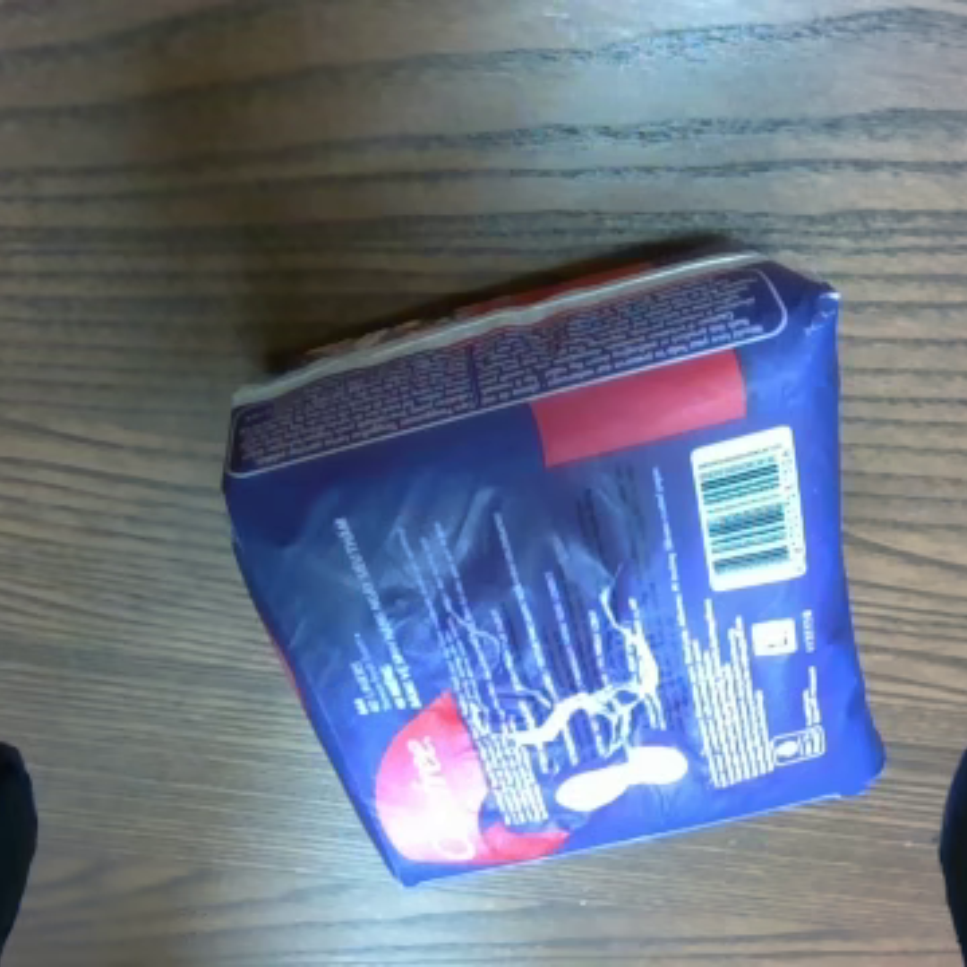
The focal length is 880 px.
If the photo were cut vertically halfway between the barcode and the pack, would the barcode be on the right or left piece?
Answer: right
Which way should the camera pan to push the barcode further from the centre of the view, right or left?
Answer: left
